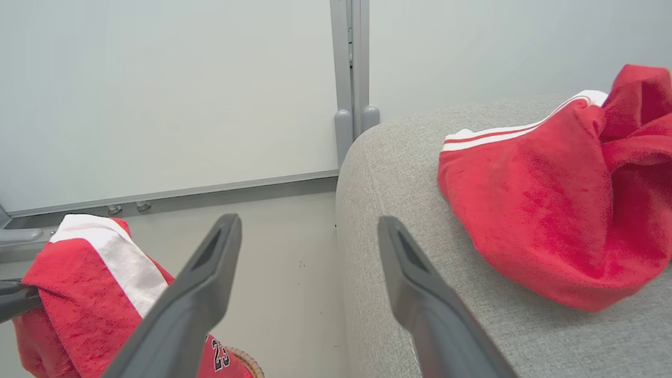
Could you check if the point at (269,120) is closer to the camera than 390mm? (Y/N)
N
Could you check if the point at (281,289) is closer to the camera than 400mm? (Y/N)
N
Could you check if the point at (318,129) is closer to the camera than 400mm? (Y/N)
N
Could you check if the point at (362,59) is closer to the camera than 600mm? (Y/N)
N
